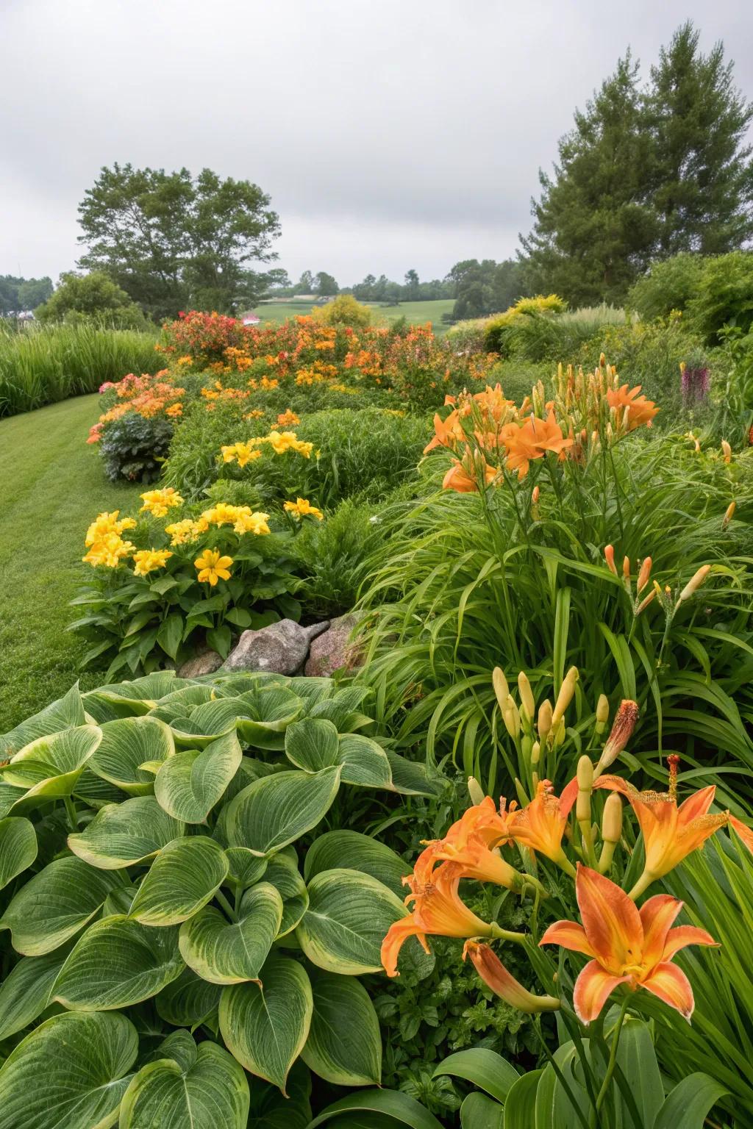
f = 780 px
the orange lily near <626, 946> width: 0.4 ft
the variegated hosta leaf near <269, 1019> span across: 0.3 ft
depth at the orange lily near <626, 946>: 2.1 ft
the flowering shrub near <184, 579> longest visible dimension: 2.3 ft
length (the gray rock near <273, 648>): 0.9 ft
